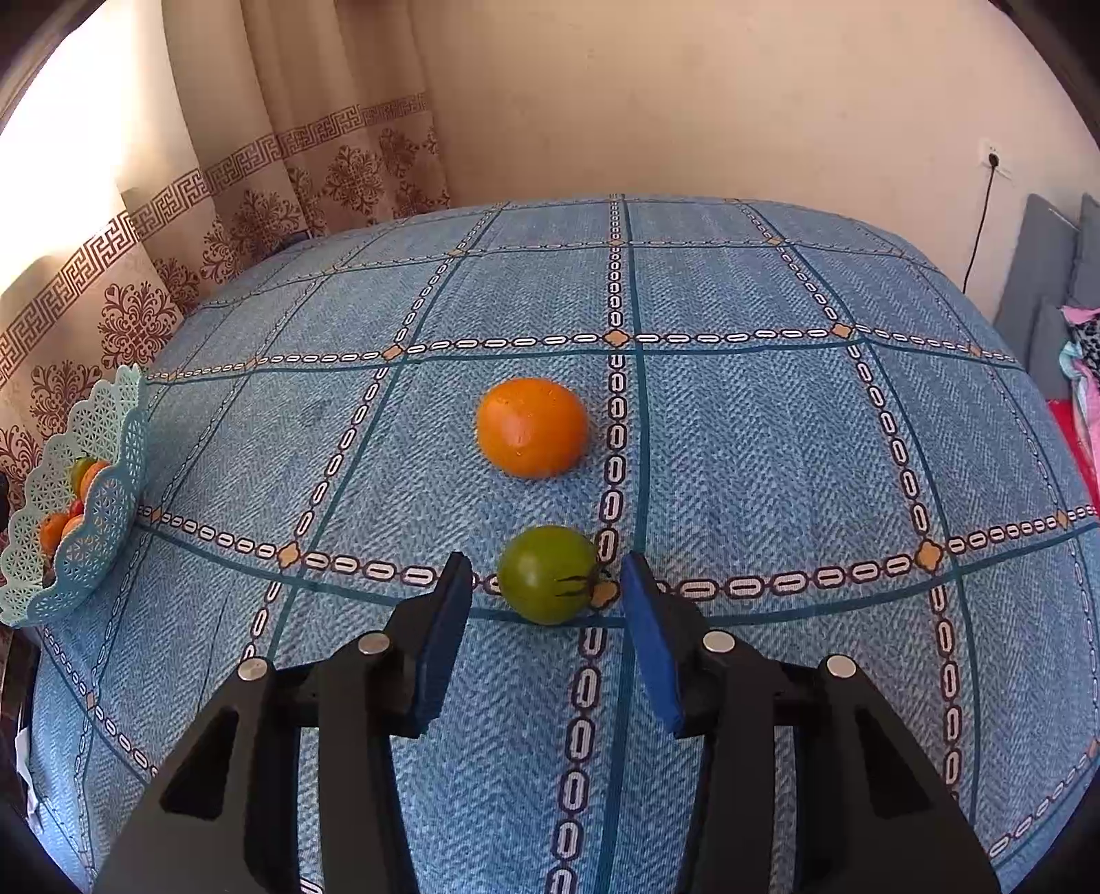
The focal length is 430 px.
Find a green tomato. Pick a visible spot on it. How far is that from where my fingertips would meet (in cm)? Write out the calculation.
Where the fingertips would meet: pixel (549, 570), depth: about 12.9 cm
Green tomato: pixel (548, 575), depth: about 11.3 cm
Ahead = object depth - fingertip depth = 11.3 - 12.9 = -1.6 cm
Right of the fingertips: about 0.0 cm
Down from the fingertips: about -0.3 cm
Total distance = sqrt(ahead^2 + right^2 + down^2) = sqrt((-1.6)^2 + 0.0^2 + (-0.3)^2) = 1.6 cm
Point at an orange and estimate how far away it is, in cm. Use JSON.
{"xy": [533, 427], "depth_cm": 14.6}
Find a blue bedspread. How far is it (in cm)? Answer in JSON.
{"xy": [757, 427], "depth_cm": 16.1}
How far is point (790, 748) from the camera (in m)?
0.09
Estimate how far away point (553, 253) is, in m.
0.29
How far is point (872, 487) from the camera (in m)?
0.13
